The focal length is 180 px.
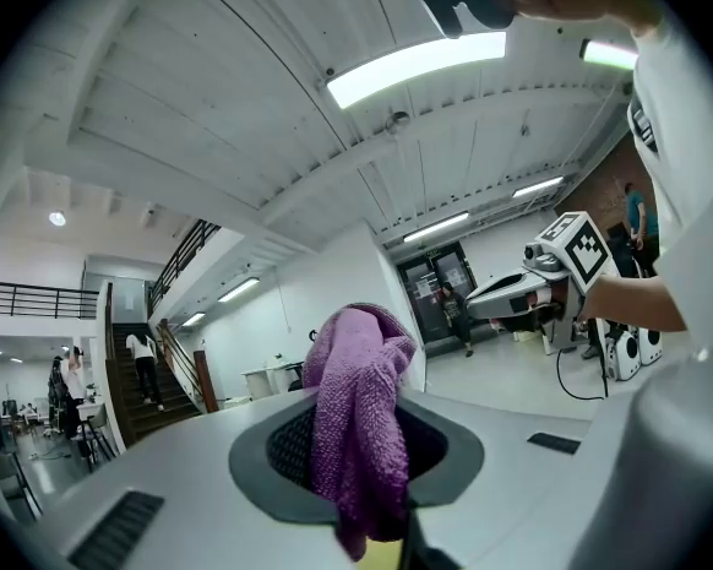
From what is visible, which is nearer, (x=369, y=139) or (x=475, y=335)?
(x=369, y=139)

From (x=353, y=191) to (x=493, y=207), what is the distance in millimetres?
3274

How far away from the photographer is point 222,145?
107.5cm

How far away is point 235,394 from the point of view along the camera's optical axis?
11.528 feet

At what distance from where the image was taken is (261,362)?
3.289 m

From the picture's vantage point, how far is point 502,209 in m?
3.292

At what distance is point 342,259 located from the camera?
9.441ft

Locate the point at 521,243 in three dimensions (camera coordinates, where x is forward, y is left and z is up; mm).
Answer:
(3806, -4241, 1121)

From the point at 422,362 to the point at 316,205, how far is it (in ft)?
10.214

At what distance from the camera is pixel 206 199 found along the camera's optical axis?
1323mm

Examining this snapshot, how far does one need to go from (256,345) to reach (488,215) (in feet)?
18.440

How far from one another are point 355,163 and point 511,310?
1778mm

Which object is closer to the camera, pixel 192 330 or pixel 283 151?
pixel 283 151

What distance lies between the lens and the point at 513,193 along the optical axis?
8.066ft

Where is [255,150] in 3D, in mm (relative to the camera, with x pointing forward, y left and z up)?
(1254, 843, 1146)

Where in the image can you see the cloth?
(358,423)

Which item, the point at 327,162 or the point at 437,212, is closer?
the point at 327,162

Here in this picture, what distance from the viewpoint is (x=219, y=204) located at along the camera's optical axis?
57.51 inches
